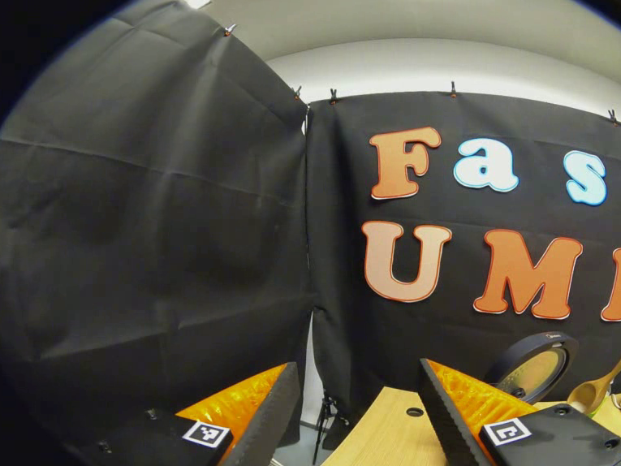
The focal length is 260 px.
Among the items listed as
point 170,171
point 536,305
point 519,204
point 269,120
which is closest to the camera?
point 170,171

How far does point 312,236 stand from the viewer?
3.522ft

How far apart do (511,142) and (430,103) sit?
384 millimetres

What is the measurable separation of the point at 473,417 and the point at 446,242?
83.6cm

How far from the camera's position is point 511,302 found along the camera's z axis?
63.5 cm

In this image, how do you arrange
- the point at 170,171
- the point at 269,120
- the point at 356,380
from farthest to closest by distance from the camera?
the point at 356,380 → the point at 269,120 → the point at 170,171

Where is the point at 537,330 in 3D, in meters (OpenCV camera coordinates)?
(0.751, 0.361, 0.559)

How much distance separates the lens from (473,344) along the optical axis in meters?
0.688

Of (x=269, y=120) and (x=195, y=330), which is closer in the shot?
(x=195, y=330)

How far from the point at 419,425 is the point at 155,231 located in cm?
91.0

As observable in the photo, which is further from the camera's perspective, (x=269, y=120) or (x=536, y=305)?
(x=269, y=120)

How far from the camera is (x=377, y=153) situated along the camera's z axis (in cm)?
97.6

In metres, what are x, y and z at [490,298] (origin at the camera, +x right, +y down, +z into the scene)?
(0.589, 0.237, 0.679)

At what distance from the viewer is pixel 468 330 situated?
709mm

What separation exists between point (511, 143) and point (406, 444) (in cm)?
118.9

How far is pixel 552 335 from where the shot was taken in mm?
275

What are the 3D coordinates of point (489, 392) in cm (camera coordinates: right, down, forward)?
(8.2, 8.6, 7.8)

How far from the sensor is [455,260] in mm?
772

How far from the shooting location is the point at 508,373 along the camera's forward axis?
0.286 meters

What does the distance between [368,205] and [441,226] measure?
29.3cm

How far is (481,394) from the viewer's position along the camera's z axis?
0.259ft

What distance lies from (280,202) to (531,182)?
3.016ft

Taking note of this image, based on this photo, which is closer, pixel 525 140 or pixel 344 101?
pixel 525 140
